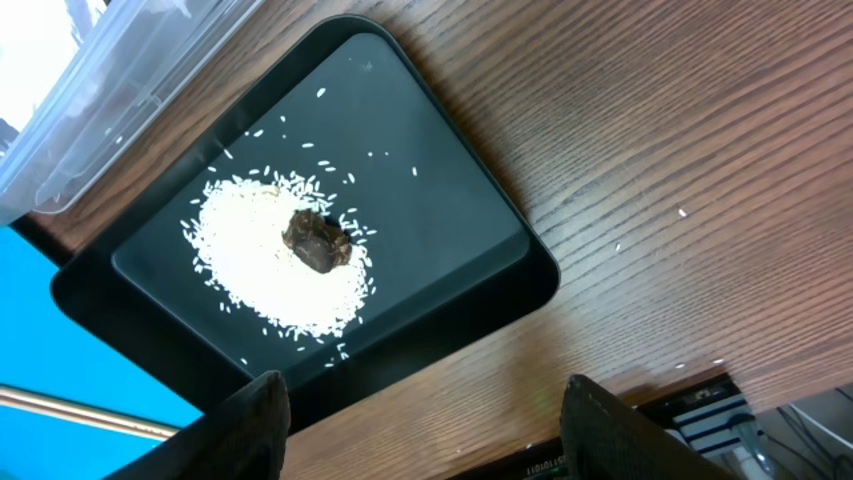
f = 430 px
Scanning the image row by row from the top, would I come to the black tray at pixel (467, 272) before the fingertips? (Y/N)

Y

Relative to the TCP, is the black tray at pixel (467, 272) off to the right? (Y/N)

Y

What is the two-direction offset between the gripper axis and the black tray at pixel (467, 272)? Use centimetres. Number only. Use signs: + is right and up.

(2.9, -7.0)

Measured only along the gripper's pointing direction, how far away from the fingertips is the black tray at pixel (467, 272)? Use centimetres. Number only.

18.3

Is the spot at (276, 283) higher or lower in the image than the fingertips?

higher

